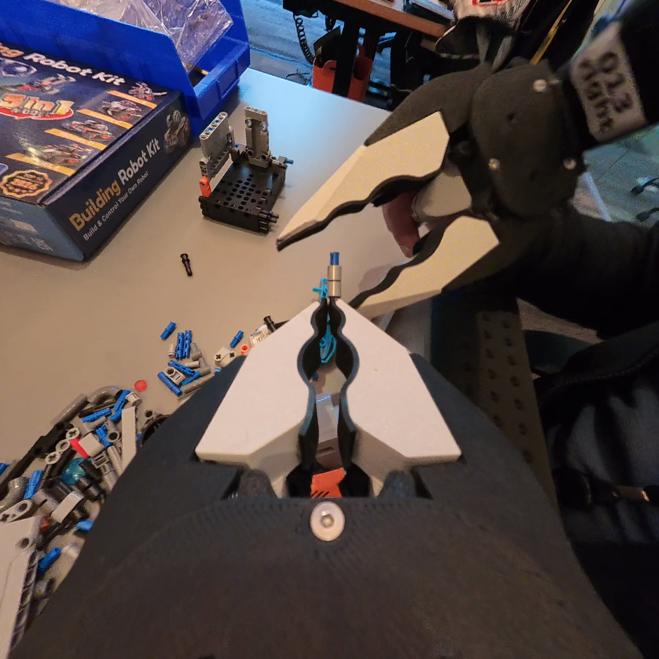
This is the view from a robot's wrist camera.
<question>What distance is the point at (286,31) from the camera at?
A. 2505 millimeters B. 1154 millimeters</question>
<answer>A</answer>
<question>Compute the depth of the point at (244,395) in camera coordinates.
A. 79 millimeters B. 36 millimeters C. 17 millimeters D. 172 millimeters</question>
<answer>A</answer>
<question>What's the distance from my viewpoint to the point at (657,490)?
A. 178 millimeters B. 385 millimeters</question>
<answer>A</answer>
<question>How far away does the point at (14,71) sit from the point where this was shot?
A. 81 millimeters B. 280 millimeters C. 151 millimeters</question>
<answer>B</answer>
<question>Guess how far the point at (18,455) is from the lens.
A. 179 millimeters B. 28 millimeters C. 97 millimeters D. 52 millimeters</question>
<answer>A</answer>
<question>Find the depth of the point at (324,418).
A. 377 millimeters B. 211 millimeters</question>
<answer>B</answer>
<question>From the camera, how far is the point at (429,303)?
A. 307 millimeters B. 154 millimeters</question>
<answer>A</answer>
